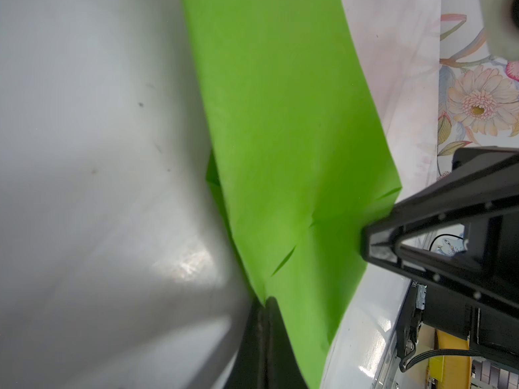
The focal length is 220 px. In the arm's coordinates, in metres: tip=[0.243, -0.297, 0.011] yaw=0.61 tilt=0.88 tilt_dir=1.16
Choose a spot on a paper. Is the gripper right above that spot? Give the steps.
Paper: pixel (293, 128)
Where the gripper would land: (256, 310)
Error right in the image ≈ 0.002 m
Error up in the image ≈ 0.072 m
Image right, in the arm's axes = (cos(yaw), sin(yaw)) = (cos(0.61), sin(0.61)) = (0.820, 0.573)
Image up, in the arm's axes = (-sin(yaw), cos(yaw)) = (-0.573, 0.820)
Move = error right · image right + error up · image up = 0.002 · (0.820, 0.573) + 0.072 · (-0.573, 0.820) = (-0.040, 0.060) m
Goal = tip + move = (0.243, -0.297) + (-0.040, 0.060) = (0.203, -0.237) m
Length of the move = √((-0.040)² + 0.060²) = 0.072 m
Lined up (within 0.02 m)? 0.072 ≥ 0.02, so no
